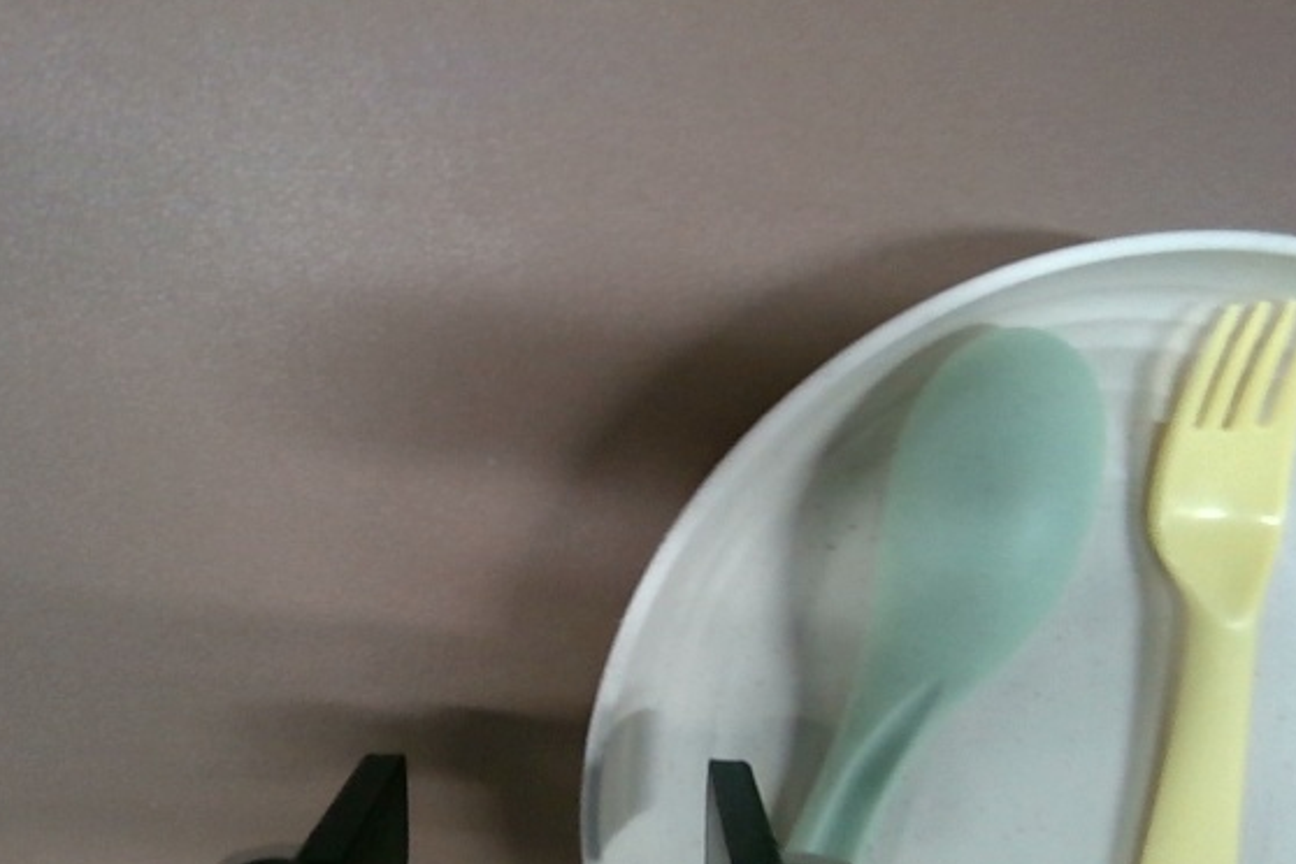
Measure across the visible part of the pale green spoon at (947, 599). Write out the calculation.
Physical size ≈ 2.9 cm
Edges: (876, 580), (1037, 624)
Apparent size = sqrt((1037 - 876)^2 + (624 - 580)^2) = 167 px
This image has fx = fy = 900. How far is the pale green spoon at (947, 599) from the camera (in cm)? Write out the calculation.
Depth = focal length * physical size / apparent size = 900 * 2.9 / 167 = 15.6 cm
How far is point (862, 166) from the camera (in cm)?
16.1
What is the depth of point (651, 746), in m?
0.175
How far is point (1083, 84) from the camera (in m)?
0.160
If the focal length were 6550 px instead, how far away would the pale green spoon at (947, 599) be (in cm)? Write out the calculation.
Depth = focal length * physical size / apparent size = 6550 * 2.9 / 167 = 113.7 cm
